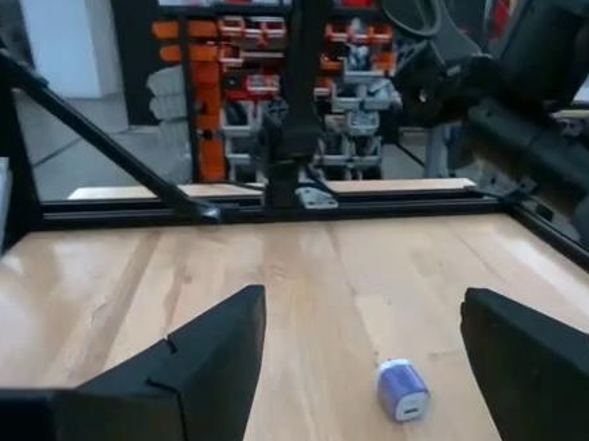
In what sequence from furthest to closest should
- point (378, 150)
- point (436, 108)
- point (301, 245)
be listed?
1. point (378, 150)
2. point (301, 245)
3. point (436, 108)

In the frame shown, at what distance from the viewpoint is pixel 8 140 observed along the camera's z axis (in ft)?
1.876

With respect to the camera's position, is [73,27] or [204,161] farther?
[73,27]

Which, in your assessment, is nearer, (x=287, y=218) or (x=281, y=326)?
(x=281, y=326)

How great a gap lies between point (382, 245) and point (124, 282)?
328 mm

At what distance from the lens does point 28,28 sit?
4.605 metres

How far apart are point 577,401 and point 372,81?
225.7 cm

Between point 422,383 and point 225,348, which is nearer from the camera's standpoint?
point 225,348

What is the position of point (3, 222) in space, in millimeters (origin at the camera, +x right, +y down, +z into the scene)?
(-369, 3, 565)

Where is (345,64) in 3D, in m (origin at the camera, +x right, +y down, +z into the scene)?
(0.255, -0.776, 2.139)

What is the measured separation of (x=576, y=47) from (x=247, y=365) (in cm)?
28.6

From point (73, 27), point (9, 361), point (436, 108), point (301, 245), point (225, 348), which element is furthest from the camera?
point (73, 27)

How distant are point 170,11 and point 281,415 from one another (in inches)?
95.82

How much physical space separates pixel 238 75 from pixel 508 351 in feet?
7.845

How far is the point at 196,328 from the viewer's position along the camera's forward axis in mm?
79

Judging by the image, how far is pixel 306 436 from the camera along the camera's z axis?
1.003 feet

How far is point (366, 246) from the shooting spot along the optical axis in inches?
22.88

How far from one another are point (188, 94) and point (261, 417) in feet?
7.866

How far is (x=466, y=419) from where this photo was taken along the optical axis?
0.315 m

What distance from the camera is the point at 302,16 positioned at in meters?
0.495

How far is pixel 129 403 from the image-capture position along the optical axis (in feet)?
0.155

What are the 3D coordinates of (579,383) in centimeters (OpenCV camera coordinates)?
(4.2, 2.4, 6.0)

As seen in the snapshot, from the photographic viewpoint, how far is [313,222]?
2.156 feet
